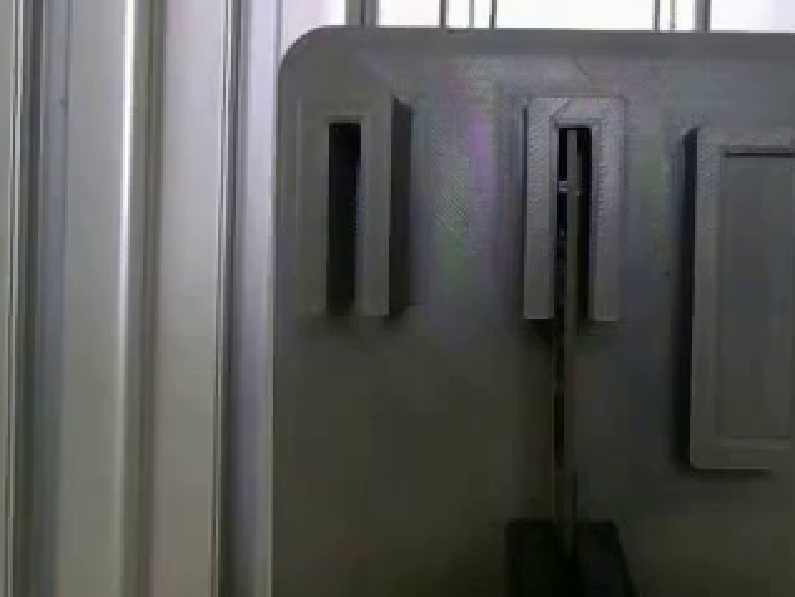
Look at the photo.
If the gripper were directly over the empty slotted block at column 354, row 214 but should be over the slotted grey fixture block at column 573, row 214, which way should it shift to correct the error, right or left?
right
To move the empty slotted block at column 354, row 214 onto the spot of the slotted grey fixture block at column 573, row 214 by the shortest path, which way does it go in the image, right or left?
right
